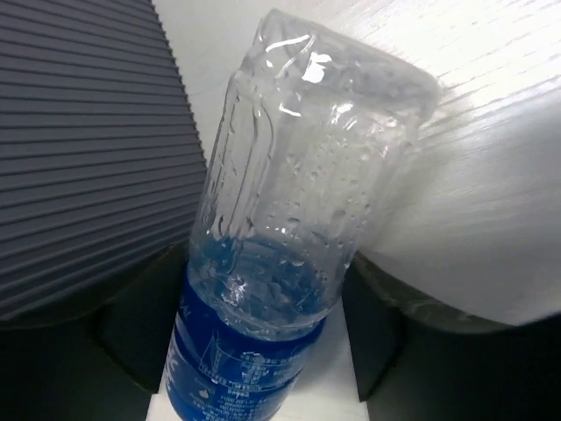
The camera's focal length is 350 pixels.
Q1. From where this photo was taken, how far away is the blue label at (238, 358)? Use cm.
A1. about 11.6 cm

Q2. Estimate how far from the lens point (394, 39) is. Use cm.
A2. about 12.0 cm

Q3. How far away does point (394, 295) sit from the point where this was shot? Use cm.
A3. about 9.0 cm

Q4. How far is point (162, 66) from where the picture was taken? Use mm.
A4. about 178 mm

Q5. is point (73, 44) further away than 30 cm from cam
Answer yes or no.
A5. no

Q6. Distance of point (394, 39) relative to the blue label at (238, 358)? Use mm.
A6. about 123 mm

